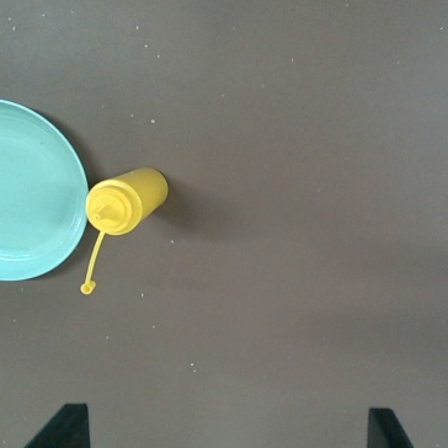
I need to line up with the yellow squeeze bottle. How far sideways?
=> 10.2 cm to the left.
if the hand moves 50 cm straight ahead, does it still fall short of the yellow squeeze bottle
(Y/N)
=> N.
In the wrist image, what vertical offset does the yellow squeeze bottle have from the end effector's pointing axis?
=> 6.9 cm up.
